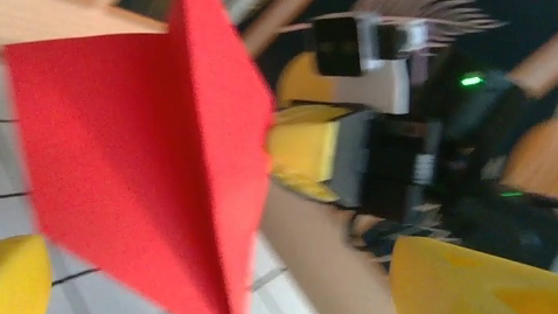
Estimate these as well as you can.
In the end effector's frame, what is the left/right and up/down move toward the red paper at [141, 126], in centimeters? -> Left by 3.9 centimetres and down by 5.4 centimetres.
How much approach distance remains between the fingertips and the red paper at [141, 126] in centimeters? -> 14.4 centimetres.
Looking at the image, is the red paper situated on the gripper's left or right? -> Left.
